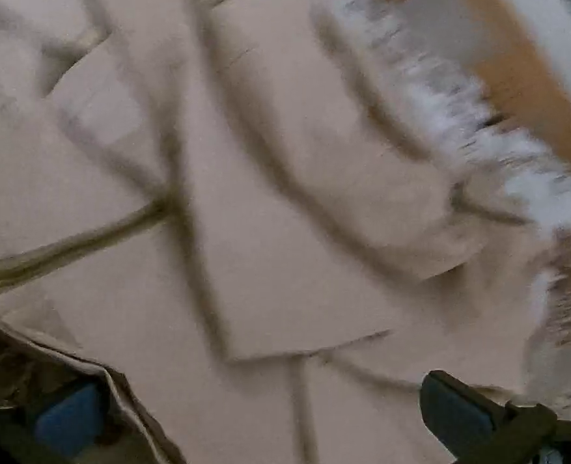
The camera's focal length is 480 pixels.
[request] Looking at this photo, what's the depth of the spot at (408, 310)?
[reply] 35.4 cm.
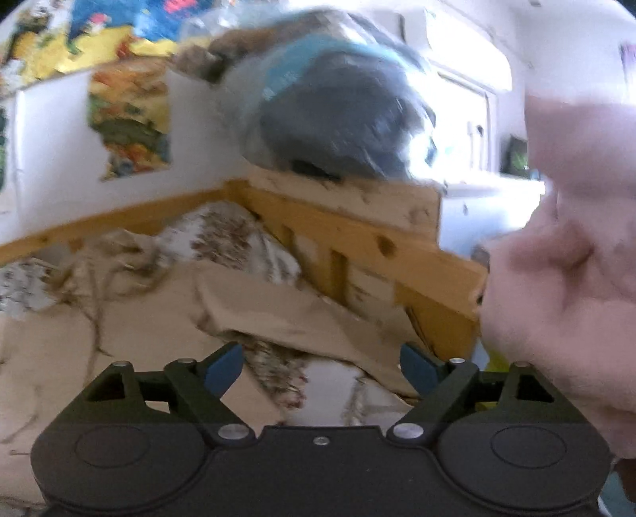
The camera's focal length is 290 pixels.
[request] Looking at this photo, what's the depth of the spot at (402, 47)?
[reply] 38.2 cm.
